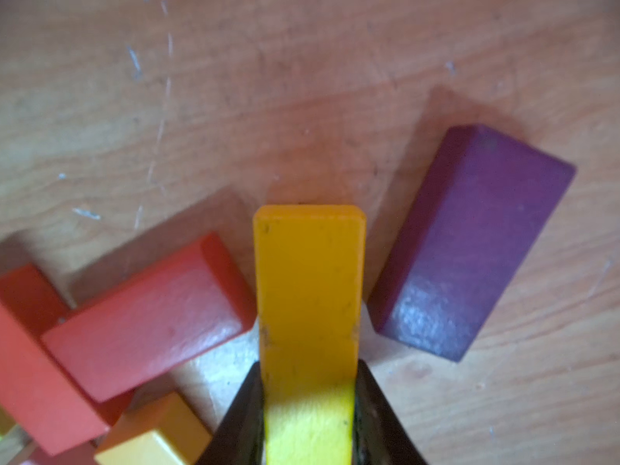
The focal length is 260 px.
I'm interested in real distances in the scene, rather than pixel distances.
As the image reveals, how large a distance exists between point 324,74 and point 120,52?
0.058 m

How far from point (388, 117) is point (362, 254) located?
0.127 feet

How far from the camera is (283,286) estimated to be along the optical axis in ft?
0.239

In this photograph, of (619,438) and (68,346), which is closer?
(68,346)

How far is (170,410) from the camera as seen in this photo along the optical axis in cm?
9.9

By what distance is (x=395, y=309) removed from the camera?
0.250ft

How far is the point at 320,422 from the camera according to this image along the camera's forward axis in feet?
0.274

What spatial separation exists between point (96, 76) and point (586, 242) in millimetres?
161

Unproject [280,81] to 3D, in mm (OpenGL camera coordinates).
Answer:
(-8, 40, -75)

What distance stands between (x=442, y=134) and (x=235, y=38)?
65 mm

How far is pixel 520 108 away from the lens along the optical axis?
76 mm

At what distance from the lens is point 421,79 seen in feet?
0.242

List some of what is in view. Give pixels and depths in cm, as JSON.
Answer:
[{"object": "long yellow block", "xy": [309, 273], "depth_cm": 7.2}]

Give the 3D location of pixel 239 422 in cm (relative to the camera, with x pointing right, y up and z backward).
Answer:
(-1.8, -4.6, -6.9)

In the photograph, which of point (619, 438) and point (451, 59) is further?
point (619, 438)

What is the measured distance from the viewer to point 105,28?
0.072 metres

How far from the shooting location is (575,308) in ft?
0.306
